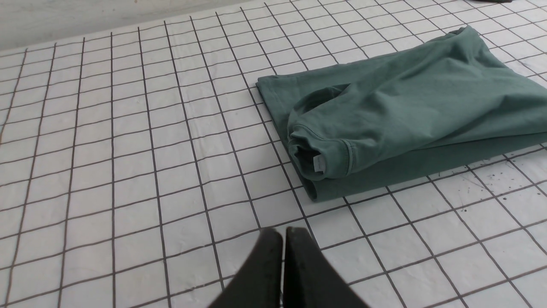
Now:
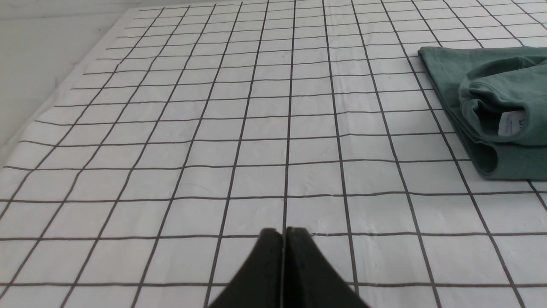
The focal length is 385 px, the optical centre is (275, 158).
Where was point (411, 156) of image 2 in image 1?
[260, 192]
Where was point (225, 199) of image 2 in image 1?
[111, 275]
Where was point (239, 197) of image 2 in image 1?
[123, 270]
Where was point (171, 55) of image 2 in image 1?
[20, 119]
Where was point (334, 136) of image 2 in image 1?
[198, 185]
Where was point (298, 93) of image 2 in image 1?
[159, 143]
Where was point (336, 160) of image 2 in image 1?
[202, 210]
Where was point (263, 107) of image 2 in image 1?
[129, 166]
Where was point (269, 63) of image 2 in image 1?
[126, 113]
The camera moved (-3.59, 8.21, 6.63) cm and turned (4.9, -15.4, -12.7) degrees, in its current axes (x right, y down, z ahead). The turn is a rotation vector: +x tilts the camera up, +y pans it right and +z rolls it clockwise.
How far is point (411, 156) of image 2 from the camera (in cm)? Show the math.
In image 1: (260, 192)
Lens distortion: small
With the camera's turn undone = (260, 192) rotated by (-4.9, 15.4, 12.7) degrees = (353, 234)
Parallax in y = 234 - 156 = 78 px
Pixels from centre = 234 - 158 = 76 px
Depth = (focal length * move down - pixels from centre * move ahead) / parallax = (385 * 8.21 - 76 * 6.63) / 78 = (3160.85 - 503.88) / 78 = 2656.97 / 78 = 34.1 cm
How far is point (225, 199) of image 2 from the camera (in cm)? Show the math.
In image 1: (111, 275)
Lens distortion: small
With the camera's turn undone = (111, 275) rotated by (-4.9, 15.4, 12.7) degrees = (197, 275)
Parallax in y = 275 - 199 = 76 px
Pixels from centre = 275 - 158 = 117 px
Depth = (focal length * move down - pixels from centre * move ahead) / parallax = (385 * 8.21 - 117 * 6.63) / 76 = (3160.85 - 775.71) / 76 = 2385.14 / 76 = 31.4 cm
